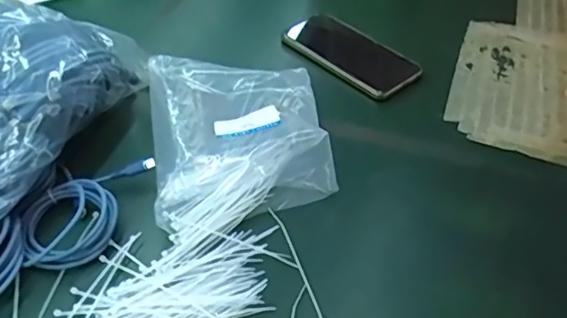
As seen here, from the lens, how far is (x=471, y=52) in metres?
0.66

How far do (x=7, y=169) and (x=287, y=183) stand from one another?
8.75 inches

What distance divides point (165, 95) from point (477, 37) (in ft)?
1.27

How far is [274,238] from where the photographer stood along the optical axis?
0.47m

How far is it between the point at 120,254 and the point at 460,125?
35.5 centimetres

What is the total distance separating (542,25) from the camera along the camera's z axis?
2.325 ft

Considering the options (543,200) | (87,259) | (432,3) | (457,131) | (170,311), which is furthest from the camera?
(432,3)

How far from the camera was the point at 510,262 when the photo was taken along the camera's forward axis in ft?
1.52

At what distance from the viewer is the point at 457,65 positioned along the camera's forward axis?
2.142 feet

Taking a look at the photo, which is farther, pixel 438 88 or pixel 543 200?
pixel 438 88

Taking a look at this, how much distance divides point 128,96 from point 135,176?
0.449ft

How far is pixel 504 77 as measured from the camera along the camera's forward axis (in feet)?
2.07

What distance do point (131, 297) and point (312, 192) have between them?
0.17m

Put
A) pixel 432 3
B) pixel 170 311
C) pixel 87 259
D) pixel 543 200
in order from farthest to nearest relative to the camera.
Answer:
pixel 432 3 > pixel 543 200 > pixel 87 259 > pixel 170 311

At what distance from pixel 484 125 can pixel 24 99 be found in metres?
0.43

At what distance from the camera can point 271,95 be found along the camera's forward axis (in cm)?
59.4

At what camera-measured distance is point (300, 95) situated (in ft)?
1.98

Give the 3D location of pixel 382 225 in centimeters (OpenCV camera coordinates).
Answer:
(8.7, 5.8, 49.2)

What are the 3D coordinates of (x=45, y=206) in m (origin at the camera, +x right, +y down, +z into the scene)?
(-0.203, 0.040, 0.477)

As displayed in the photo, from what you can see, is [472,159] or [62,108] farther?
[472,159]

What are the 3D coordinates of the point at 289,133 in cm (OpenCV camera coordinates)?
(0.5, -2.2, 49.2)

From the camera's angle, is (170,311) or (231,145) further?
(231,145)

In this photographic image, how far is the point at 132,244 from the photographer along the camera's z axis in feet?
1.51
